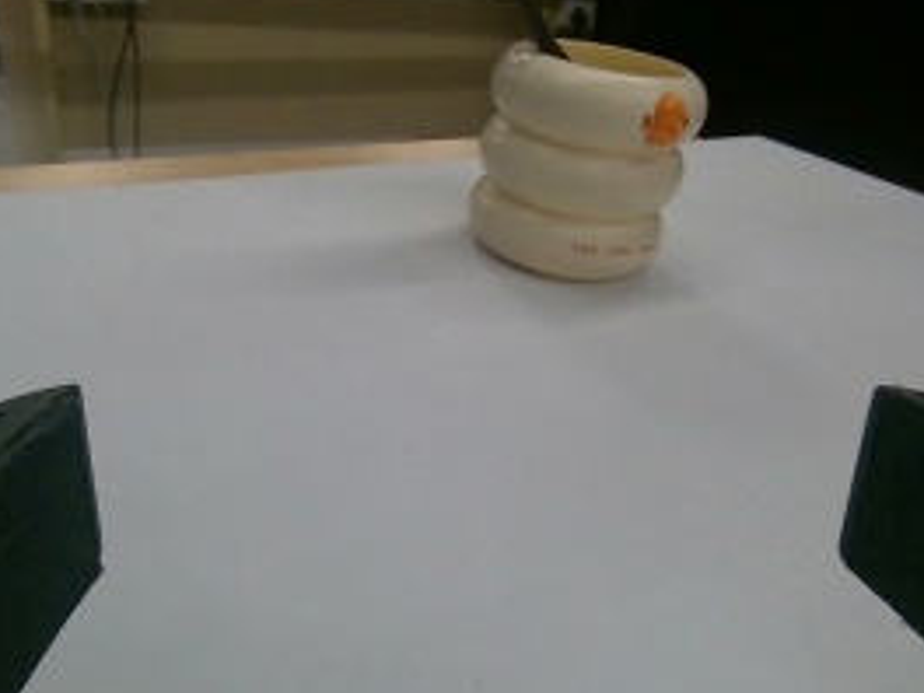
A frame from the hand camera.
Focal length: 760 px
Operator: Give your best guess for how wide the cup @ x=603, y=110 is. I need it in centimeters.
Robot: Around 9.8 centimeters, I'd say.
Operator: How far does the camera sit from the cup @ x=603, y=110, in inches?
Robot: About 13.2 inches from the camera.
